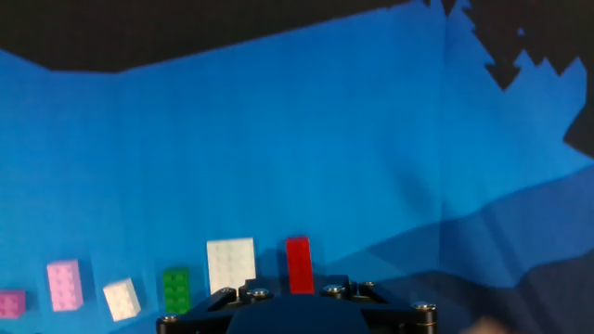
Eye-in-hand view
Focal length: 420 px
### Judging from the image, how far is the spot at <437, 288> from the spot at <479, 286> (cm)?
3

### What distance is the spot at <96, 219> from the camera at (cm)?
28

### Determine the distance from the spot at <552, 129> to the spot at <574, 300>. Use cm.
13

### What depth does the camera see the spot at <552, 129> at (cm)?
29

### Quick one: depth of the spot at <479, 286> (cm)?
30

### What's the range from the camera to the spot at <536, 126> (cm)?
29

